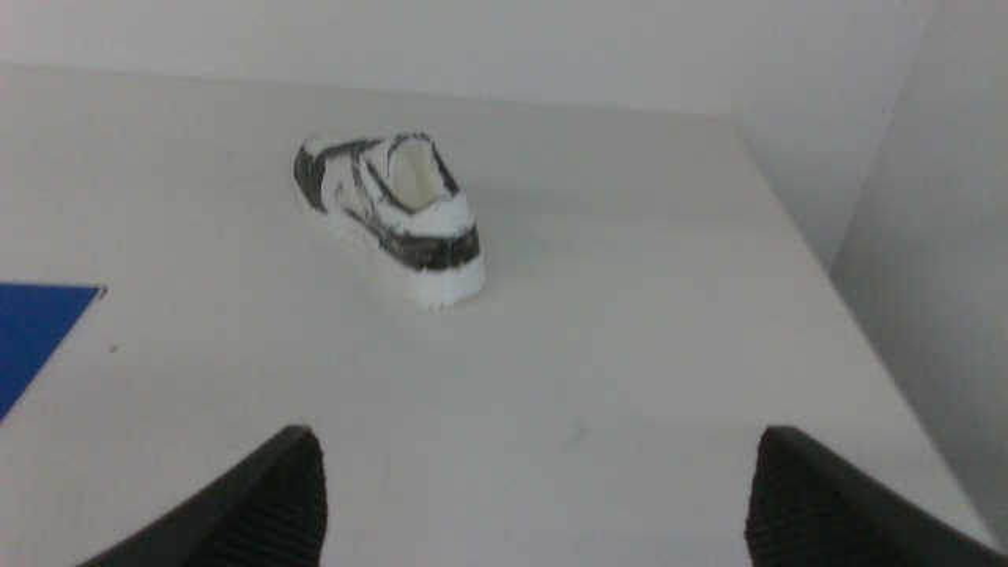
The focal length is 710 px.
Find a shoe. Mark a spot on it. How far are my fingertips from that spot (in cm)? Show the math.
Where the fingertips would meet: at (544, 471), depth ≈ 11.9 cm
Shoe: at (396, 213), depth ≈ 35.7 cm
Ahead = object depth − fingertip depth = 35.7 − 11.9 = 23.8 cm
Right of the fingertips ≈ -6.1 cm
Down from the fingertips ≈ -6.6 cm
Total distance = √(ahead² + right² + down²) = √(23.8² + (-6.1)² + (-6.6)²) = 25.4 cm
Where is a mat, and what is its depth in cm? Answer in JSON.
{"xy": [32, 333], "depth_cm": 34.0}
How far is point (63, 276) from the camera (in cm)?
37.6
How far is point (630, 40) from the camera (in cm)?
59.8
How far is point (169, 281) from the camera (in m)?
0.381
